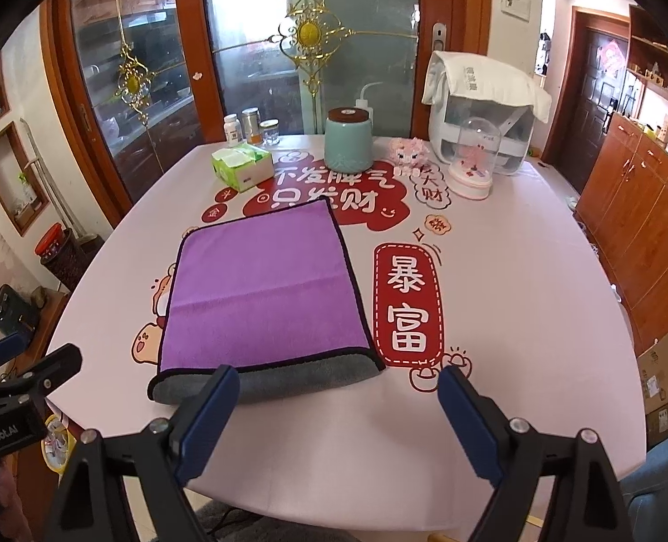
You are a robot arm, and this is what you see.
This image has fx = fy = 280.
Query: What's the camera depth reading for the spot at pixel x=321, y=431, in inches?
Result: 10 inches
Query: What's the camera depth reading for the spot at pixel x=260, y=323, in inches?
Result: 14 inches
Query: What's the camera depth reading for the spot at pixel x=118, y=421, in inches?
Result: 10 inches
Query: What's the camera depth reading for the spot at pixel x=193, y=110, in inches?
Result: 64 inches
